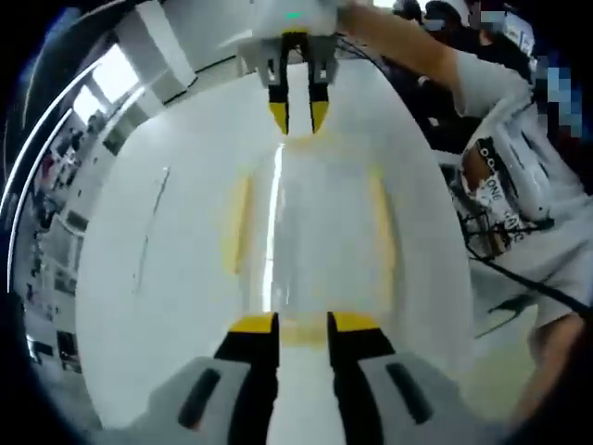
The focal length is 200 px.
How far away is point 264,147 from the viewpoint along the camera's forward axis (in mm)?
347

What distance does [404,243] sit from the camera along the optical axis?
0.228 metres

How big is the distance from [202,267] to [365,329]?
0.265 meters

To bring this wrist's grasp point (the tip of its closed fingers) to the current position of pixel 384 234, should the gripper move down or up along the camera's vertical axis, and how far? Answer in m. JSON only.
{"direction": "up", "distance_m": 0.035}

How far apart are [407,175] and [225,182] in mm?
309

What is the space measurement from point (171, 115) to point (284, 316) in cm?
83.6

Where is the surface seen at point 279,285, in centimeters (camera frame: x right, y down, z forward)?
(-2.7, 8.0, 23.9)

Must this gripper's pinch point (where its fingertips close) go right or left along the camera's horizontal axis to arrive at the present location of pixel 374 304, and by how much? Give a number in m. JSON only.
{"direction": "right", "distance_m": 0.091}

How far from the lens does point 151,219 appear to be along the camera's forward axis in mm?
344

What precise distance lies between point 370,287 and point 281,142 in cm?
28.8

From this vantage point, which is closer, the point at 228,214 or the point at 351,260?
the point at 351,260

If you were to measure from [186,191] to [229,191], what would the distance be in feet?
0.374

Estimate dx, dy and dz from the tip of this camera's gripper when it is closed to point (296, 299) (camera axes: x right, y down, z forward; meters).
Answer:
(-0.003, 0.045, 0.103)

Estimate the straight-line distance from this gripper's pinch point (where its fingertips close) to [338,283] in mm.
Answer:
115

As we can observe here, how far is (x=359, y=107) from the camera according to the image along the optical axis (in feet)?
1.165

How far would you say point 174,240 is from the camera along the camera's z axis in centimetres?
30.3

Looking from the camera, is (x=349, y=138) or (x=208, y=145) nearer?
(x=349, y=138)

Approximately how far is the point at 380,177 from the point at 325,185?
85mm

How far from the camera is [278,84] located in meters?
0.188

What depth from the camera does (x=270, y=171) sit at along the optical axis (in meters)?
0.319

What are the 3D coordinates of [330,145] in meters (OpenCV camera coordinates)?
(0.051, -0.134, 0.319)

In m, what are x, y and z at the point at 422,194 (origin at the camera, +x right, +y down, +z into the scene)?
(0.181, -0.042, 0.250)

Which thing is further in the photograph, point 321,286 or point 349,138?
point 349,138

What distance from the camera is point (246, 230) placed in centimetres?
28.1

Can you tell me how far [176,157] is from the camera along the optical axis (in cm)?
41.7
